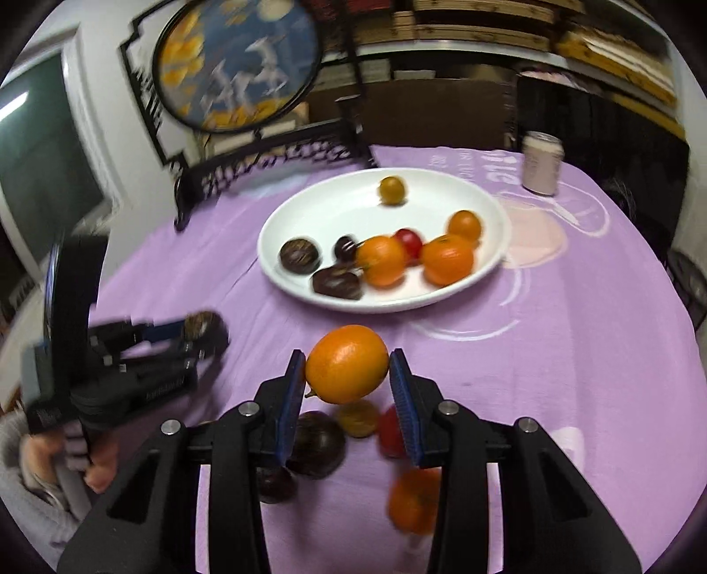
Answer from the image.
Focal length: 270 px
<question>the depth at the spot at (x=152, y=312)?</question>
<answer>roughly 271 mm</answer>
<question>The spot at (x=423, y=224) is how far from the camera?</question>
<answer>roughly 290 mm</answer>
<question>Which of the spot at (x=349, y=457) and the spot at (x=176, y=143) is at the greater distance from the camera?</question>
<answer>the spot at (x=176, y=143)</answer>
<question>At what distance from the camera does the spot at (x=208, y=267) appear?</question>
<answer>roughly 311 mm</answer>
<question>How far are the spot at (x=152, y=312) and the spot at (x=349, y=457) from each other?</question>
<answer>roughly 285 mm</answer>
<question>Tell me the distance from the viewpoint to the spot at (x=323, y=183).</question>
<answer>roughly 348 mm</answer>
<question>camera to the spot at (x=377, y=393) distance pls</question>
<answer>roughly 169 mm</answer>
